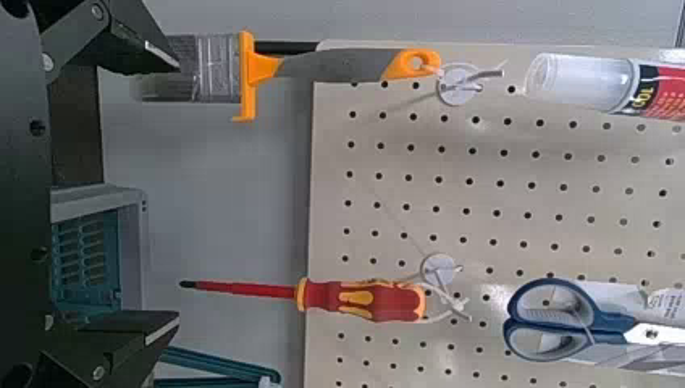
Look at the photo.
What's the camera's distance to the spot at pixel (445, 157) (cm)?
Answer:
33.9
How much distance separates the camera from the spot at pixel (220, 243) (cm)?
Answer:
41.0
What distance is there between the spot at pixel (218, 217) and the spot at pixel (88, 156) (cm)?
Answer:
16.9
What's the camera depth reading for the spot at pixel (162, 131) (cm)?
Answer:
39.5
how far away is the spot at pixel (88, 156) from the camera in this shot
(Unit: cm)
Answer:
40.4
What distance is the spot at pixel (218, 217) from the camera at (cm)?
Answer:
40.4
